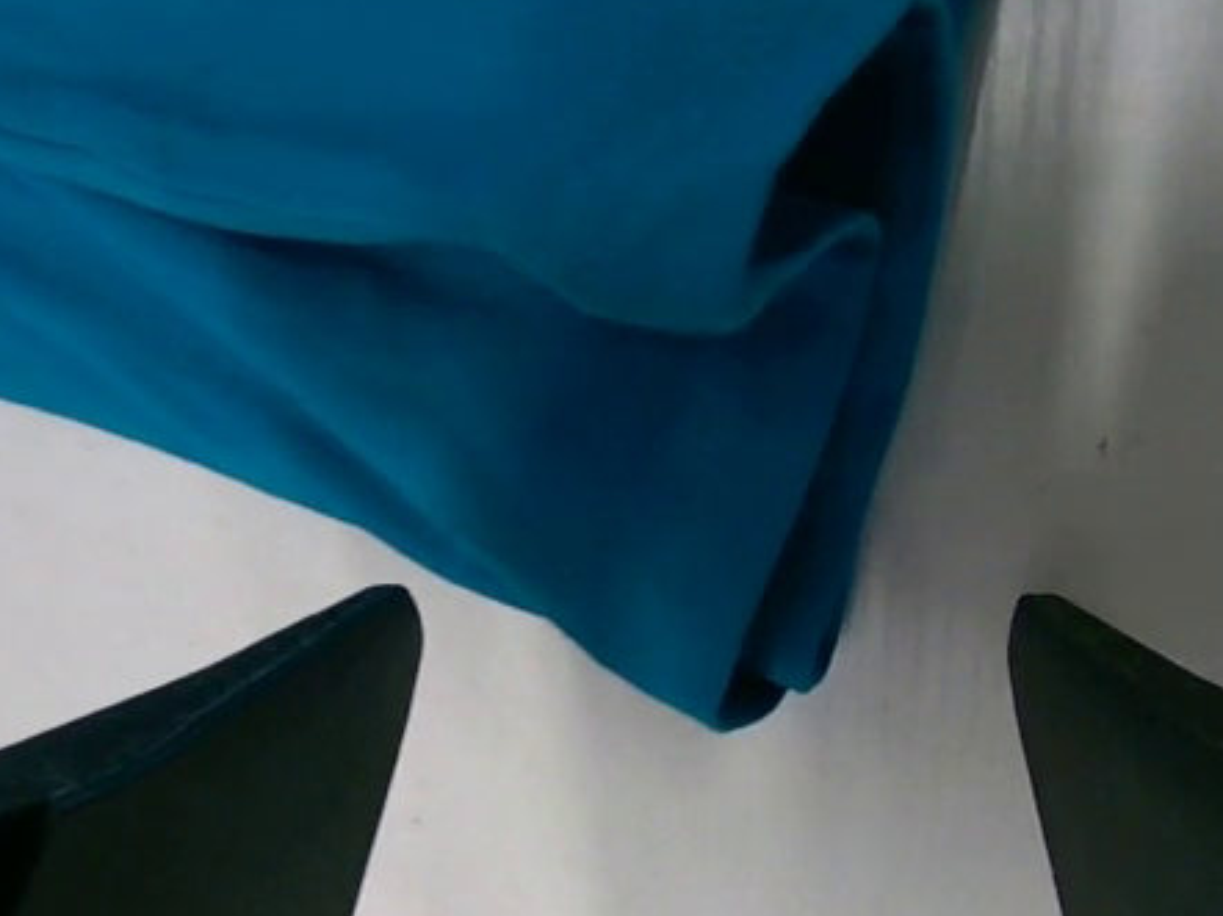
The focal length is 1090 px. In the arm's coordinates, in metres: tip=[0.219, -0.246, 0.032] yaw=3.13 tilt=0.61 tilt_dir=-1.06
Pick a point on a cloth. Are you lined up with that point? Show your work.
Cloth: at (231, 98)
Where the gripper would land if it went straight down: (712, 613)
Offset right in the picture ~ -0.064 m
Offset up in the picture ~ 0.067 m
Picture right, in the arm's axes = (cos(yaw), sin(yaw)) = (cos(3.13), sin(3.13)) = (-1.000, 0.012)
Picture up, in the arm's axes = (-sin(yaw), cos(yaw)) = (-0.012, -1.000)
Move = offset right * picture right + offset up * picture up = -0.064 * (-1.000, 0.012) + 0.067 * (-0.012, -1.000) = (0.063, -0.068) m
Goal = tip + move = (0.219, -0.246) + (0.063, -0.068) = (0.282, -0.314) m
Length of the move = sqrt(0.063**2 + (-0.068)**2) = 0.093 m
Lined up (within 0.02 m)? 0.093 >= 0.02, so no
